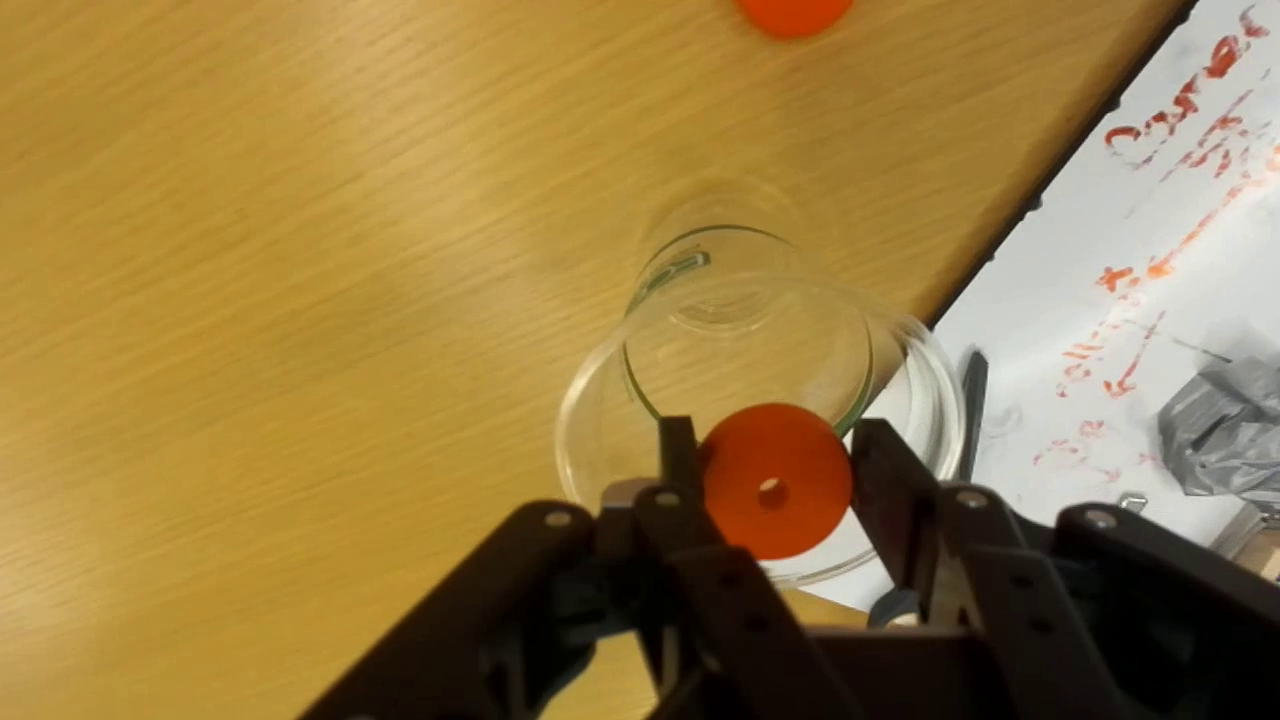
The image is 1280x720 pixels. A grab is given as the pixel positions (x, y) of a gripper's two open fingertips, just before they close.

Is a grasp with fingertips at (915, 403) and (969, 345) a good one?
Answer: No

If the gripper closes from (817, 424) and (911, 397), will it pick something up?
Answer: No

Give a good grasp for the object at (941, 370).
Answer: [[913, 407], [982, 380]]

